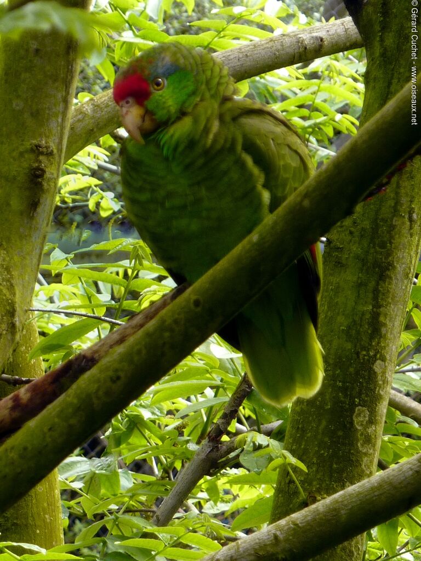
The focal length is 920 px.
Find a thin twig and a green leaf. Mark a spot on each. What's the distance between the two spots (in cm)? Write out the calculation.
Thin twig: pixel (77, 313), depth: about 77.7 cm
Green leaf: pixel (180, 390), depth: about 77.8 cm
Difference across the image: about 10.8 cm
Depth difference = 77.8 - 77.7 = 0.1 cm
Distance = sqrt(difference across the image^2 + depth difference^2) = sqrt(10.8^2 + 0.1^2) = 10.8 cm
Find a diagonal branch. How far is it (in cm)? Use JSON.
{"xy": [237, 64], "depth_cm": 89.0}
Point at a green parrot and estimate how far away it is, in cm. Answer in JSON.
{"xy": [220, 199], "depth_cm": 78.3}
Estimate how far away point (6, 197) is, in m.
0.737
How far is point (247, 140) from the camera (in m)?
0.780
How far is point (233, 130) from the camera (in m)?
0.785
